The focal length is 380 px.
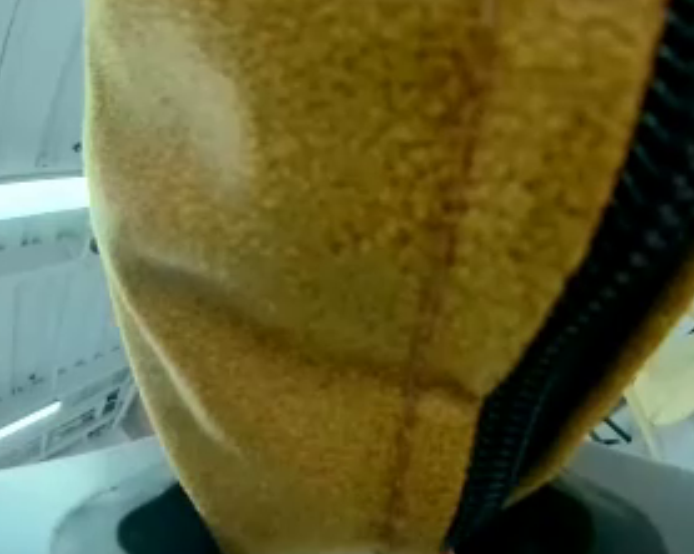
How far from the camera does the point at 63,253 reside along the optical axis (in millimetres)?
2150

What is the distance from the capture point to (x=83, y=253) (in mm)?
2221

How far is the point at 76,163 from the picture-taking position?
6.235ft

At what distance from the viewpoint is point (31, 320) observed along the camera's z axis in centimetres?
254.9

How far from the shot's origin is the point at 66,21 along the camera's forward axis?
4.057ft

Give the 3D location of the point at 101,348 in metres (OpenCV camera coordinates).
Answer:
(-2.694, 0.823, 3.777)

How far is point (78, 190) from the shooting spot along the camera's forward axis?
162.7 cm

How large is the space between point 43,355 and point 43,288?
1.03m

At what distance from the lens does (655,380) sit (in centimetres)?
110.0

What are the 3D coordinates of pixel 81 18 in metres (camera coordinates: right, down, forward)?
(-1.223, -1.134, 1.282)

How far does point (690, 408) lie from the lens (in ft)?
2.84

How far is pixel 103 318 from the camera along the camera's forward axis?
3.40 metres

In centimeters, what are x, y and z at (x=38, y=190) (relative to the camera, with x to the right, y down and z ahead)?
(-141.6, -36.2, 143.8)
